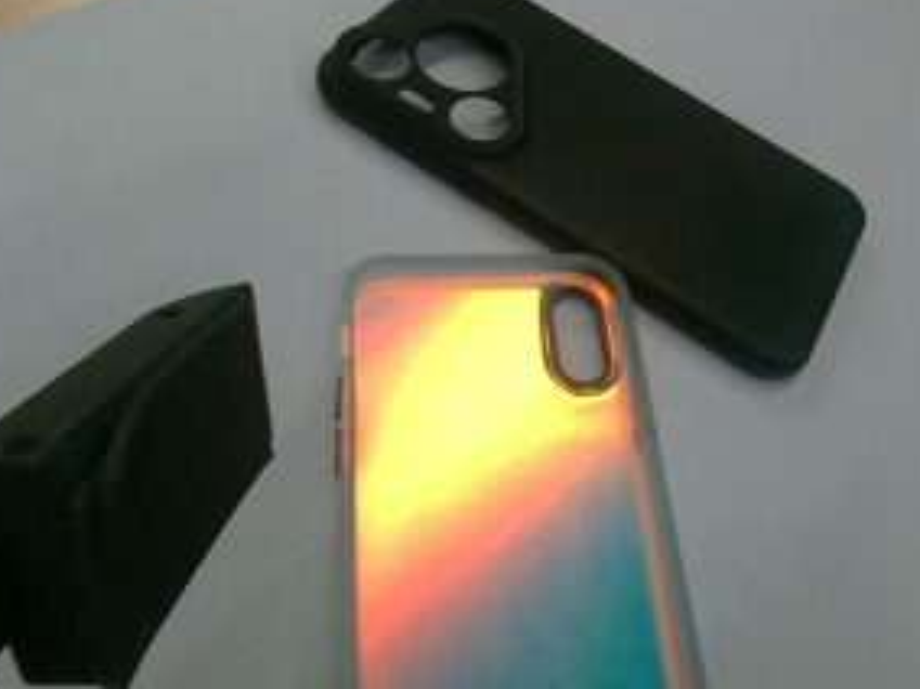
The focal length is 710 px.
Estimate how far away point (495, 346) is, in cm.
18.4
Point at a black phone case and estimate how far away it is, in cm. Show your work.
Position in the image: (619, 173)
Endpoints: (377, 16), (831, 301)
Apparent size = sqrt((831 - 377)**2 + (301 - 16)**2) = 536 px
Actual size ~ 16.2 cm
Distance = focal length * actual size / apparent size = 710 * 16.2 / 536 = 21.5 cm
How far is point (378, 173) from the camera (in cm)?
20.3
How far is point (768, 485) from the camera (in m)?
0.18
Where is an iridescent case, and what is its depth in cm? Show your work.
Position in the image: (515, 557)
Endpoints: (350, 482), (659, 464)
Apparent size = sqrt((659 - 350)**2 + (482 - 464)**2) = 310 px
Actual size ~ 7.5 cm
Distance = focal length * actual size / apparent size = 710 * 7.5 / 310 = 17.2 cm
